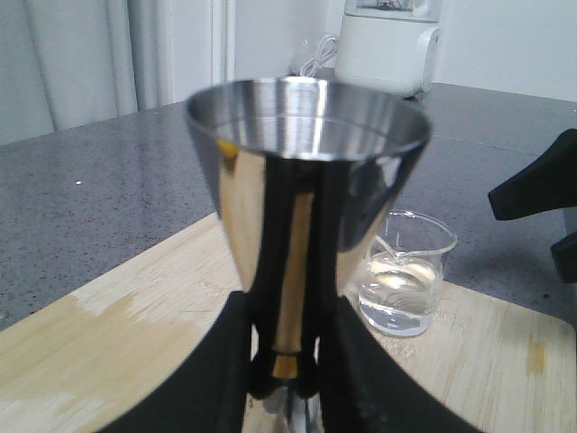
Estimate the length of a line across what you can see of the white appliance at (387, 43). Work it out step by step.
Real size ~ 21.1 cm
Endpoints: (339, 36), (436, 50)
Apparent size = sqrt((436 - 339)**2 + (50 - 36)**2) = 98 px
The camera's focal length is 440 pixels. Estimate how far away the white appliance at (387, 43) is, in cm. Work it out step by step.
Distance = focal length * real size / apparent size = 440 * 21.1 / 98 = 94.7 cm
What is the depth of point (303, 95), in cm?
10.8
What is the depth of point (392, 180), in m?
0.073
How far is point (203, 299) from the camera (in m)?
0.284
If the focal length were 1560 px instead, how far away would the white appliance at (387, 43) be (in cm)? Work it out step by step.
Distance = focal length * real size / apparent size = 1560 * 21.1 / 98 = 335.9 cm
